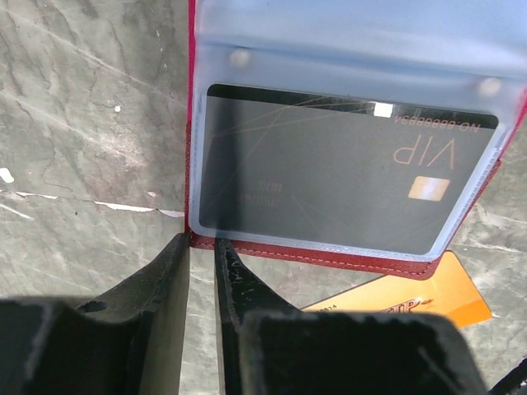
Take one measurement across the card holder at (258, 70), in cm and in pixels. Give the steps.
Real size ≈ 9.7 cm
Edge pixels: (187, 129), (503, 149)
Apparent size = √((503 − 187)² + (149 − 129)²) = 317 px
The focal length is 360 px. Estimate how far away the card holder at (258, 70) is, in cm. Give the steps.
Distance from the camera = focal length × real size / apparent size = 360 × 9.7 / 317 = 11.0 cm
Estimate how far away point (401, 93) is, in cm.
10.1
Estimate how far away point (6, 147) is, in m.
0.137
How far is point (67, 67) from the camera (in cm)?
11.6
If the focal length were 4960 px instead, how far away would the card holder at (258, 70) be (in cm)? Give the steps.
Distance from the camera = focal length × real size / apparent size = 4960 × 9.7 / 317 = 151.8 cm
